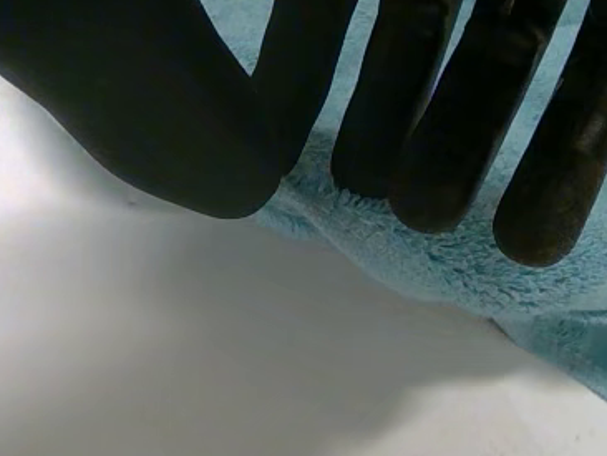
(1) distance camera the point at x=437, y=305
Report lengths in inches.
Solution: 7.5 inches
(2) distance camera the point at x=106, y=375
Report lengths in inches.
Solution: 5.3 inches
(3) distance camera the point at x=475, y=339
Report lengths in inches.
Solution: 7.4 inches
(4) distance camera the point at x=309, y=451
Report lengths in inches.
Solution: 5.6 inches
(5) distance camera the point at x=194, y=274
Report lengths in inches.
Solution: 6.2 inches
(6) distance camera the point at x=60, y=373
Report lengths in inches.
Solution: 5.2 inches
